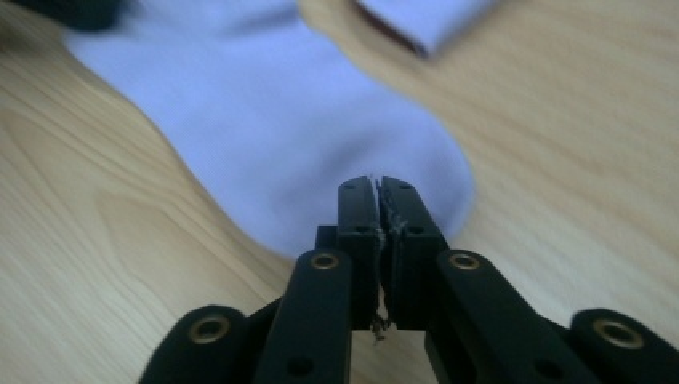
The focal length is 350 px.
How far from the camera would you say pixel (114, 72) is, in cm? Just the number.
14.6

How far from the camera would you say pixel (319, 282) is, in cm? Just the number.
6.4

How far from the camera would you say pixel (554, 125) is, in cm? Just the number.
14.7

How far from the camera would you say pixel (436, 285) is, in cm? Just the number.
7.0

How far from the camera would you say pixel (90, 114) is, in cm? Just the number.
14.1

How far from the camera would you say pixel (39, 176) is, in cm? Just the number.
13.0

